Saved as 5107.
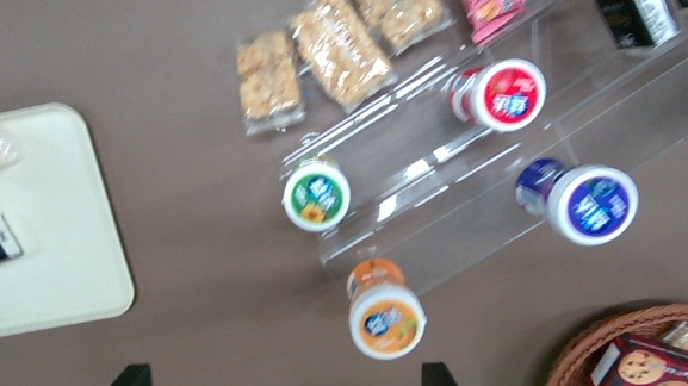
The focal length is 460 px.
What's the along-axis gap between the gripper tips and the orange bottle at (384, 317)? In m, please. 0.181
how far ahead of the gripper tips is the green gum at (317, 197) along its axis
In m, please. 0.233
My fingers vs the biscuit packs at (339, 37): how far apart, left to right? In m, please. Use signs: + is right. 0.028
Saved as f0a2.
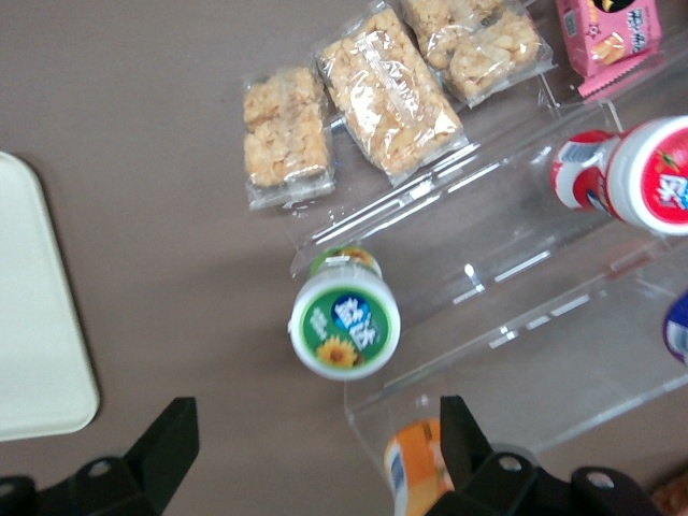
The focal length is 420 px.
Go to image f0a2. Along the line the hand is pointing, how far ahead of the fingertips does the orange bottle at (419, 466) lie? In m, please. 0.045
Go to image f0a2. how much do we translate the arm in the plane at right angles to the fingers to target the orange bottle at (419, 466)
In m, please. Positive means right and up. (0.045, -0.057)
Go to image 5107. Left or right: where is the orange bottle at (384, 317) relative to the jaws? right
